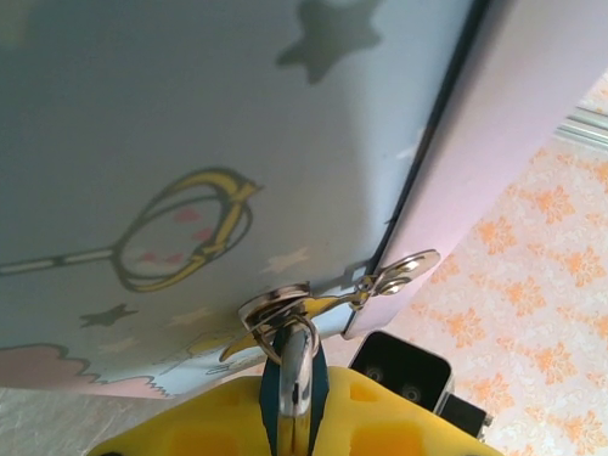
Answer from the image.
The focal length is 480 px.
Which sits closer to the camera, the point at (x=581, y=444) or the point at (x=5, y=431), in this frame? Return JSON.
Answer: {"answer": "point at (x=5, y=431)"}
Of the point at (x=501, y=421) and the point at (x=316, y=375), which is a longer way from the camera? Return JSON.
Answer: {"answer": "point at (x=501, y=421)"}
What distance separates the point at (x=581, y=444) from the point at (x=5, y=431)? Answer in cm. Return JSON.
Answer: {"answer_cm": 68.2}
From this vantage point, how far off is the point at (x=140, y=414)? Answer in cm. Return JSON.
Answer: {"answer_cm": 38.0}
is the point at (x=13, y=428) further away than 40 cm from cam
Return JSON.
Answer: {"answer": false}
